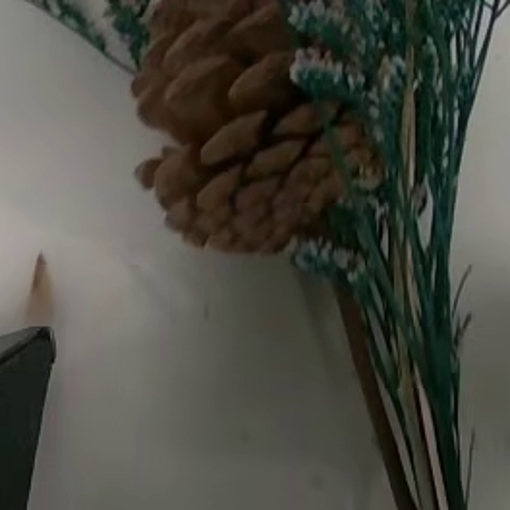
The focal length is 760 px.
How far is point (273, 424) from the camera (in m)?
0.113
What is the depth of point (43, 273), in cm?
11.5
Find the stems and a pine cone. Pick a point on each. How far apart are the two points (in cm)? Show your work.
Stems: pixel (400, 414), depth ≈ 10.7 cm
Pine cone: pixel (240, 101), depth ≈ 9.7 cm
Gap in the image plane ≈ 4.7 cm
Depth gap = 10.7 − 9.7 = 1.0 cm
Total distance = √(gap in the image plane² + depth gap²) = √(4.7² + 1.0²) = 4.8 cm
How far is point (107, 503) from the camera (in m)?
0.107
